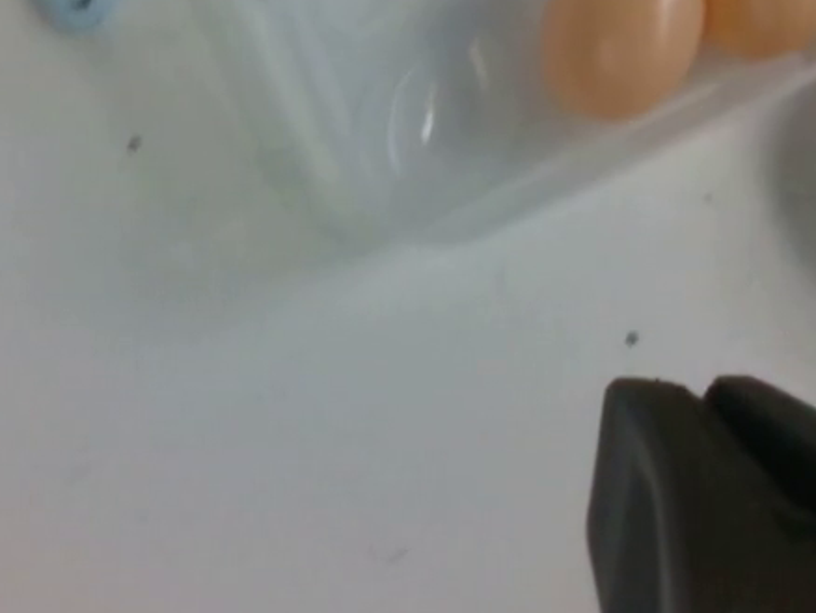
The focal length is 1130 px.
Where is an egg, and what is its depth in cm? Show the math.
Location: (623, 28)
Opposite edges: (549, 3), (699, 40)
Span in pixels = √((699 − 549)² + (40 − 3)²) = 154 px
Physical span ≈ 4.5 cm
Distance = focal length × physical span ÷ span in pixels = 1130 × 4.5 ÷ 154 = 33.0 cm
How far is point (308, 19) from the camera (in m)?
0.352
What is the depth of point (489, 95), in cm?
34.8
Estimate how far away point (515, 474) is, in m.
0.348
